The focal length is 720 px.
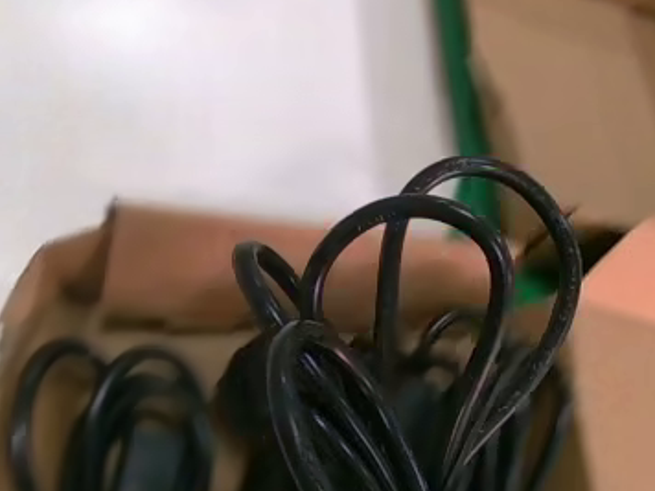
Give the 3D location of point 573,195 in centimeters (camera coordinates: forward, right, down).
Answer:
(41.4, 14.3, -2.9)

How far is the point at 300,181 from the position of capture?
359 millimetres

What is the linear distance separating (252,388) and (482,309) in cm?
11.4

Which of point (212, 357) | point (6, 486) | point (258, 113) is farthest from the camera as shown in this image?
point (258, 113)

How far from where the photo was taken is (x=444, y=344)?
1.041 ft

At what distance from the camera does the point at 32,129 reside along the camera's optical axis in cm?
32.4

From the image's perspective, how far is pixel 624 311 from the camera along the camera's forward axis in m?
0.348

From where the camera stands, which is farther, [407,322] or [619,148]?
[619,148]

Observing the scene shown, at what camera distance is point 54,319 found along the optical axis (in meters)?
0.267

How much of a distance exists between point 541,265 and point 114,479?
0.226 meters

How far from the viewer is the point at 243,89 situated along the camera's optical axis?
1.226ft

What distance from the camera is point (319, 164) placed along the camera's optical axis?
1.207 feet

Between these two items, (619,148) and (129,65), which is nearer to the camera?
(129,65)

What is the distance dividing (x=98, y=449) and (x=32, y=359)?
39 mm

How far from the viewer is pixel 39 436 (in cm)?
24.5

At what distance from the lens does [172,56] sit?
368mm

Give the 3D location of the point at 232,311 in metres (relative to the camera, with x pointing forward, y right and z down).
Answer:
(0.293, -0.038, 0.027)

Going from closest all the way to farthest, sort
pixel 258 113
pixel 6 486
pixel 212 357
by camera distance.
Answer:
pixel 6 486
pixel 212 357
pixel 258 113

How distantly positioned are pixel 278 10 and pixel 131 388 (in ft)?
0.772

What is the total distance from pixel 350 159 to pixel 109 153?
0.391 ft

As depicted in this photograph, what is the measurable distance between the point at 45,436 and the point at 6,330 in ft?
0.129

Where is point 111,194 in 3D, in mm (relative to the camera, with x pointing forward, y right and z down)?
(322, -95, -23)

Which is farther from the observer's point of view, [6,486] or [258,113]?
[258,113]
